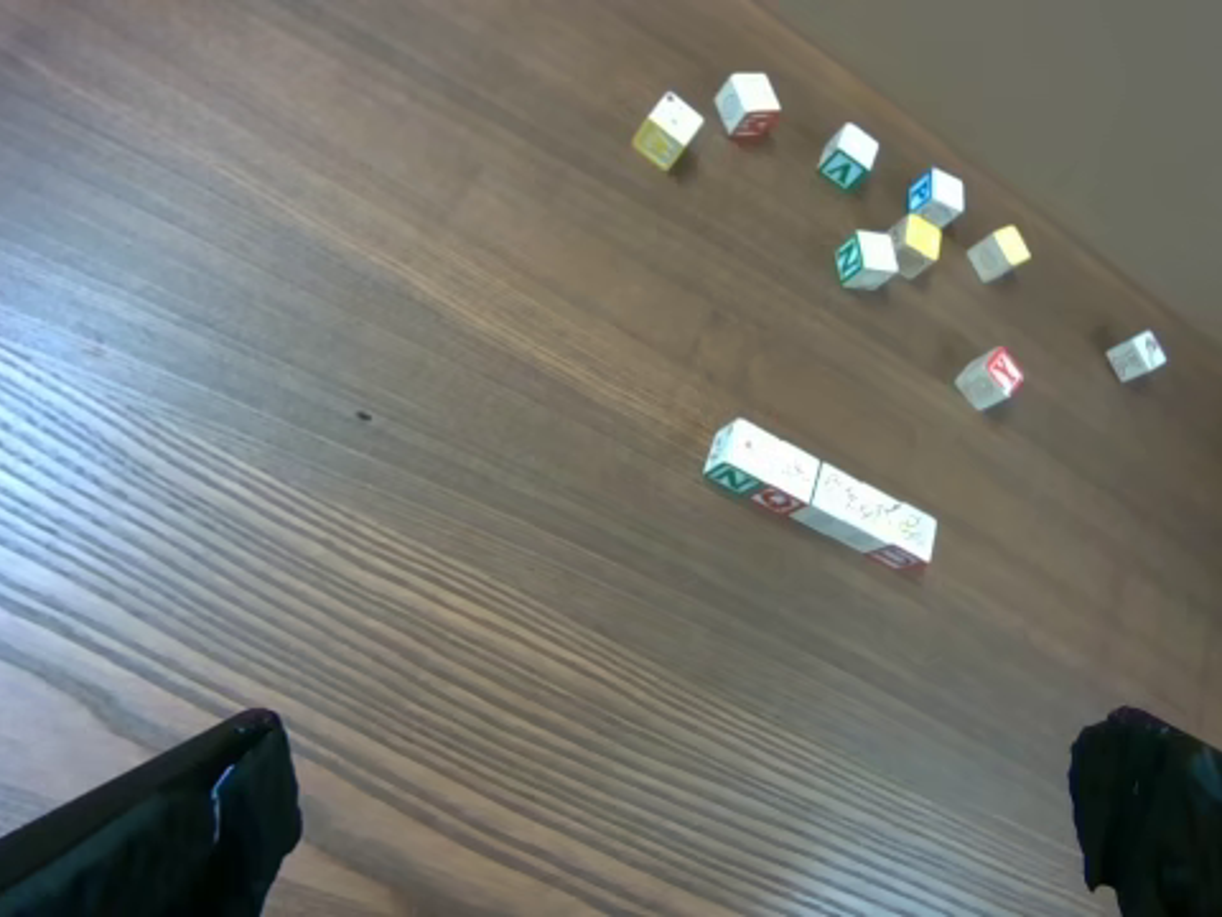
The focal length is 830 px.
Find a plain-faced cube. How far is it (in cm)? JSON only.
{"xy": [999, 253], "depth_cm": 64.3}
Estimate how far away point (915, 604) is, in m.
0.530
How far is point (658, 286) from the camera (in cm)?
51.6
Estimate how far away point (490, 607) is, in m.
0.411
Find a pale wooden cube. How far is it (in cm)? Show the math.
Position in the image: (752, 110)
Endpoints: (748, 75), (748, 138)
Size in pixels = 138 − 75 = 63 px
Physical size ≈ 4.1 cm
Distance from the camera = focal length × physical size ÷ size in pixels = 830 × 4.1 ÷ 63 = 54.0 cm
